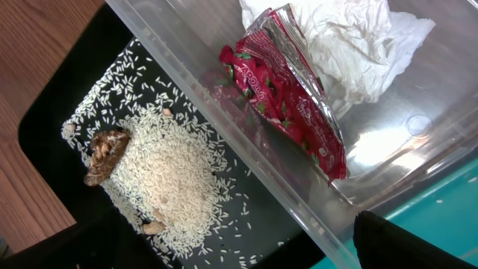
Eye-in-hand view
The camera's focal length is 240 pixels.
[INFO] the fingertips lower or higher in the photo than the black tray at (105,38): lower
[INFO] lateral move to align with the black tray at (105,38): 12.6 centimetres left
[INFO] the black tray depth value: 22.7 centimetres
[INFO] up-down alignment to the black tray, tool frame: 5.4 centimetres up
